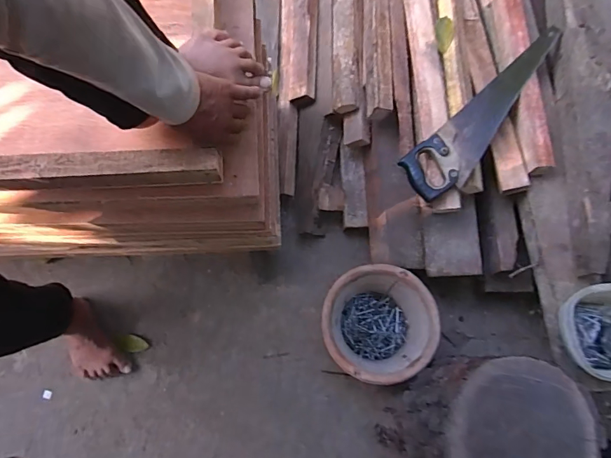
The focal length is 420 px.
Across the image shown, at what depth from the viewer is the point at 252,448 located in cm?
103.2

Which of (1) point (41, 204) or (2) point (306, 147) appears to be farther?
(2) point (306, 147)

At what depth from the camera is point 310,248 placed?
1124 millimetres

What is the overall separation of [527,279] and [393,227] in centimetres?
35.5

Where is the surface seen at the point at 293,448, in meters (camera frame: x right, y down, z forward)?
(-0.030, 0.533, 1.029)

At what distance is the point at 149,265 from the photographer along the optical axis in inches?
43.76

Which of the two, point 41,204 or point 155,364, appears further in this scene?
point 155,364

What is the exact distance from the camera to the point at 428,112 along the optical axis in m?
0.971

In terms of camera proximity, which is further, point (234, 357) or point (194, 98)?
point (234, 357)

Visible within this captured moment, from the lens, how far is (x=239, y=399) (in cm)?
105.5

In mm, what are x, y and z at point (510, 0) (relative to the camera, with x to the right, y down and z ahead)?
(483, -539, 1010)

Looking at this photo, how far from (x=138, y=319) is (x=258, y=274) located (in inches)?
12.82

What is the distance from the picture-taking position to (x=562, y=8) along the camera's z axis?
3.279 ft

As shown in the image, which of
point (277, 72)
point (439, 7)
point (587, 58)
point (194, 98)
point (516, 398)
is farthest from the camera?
point (277, 72)

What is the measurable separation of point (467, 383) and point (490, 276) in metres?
0.362

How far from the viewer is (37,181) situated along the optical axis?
59.7 centimetres

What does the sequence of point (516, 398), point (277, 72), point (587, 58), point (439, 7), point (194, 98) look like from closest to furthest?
1. point (194, 98)
2. point (516, 398)
3. point (587, 58)
4. point (439, 7)
5. point (277, 72)

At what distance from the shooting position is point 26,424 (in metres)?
1.008

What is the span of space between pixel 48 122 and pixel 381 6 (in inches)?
32.52

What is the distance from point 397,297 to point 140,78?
2.666ft

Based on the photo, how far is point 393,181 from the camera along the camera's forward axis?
105.7 centimetres

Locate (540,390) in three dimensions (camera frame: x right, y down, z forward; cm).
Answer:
(40.8, 28.1, 74.6)

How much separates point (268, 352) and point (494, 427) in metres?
0.546
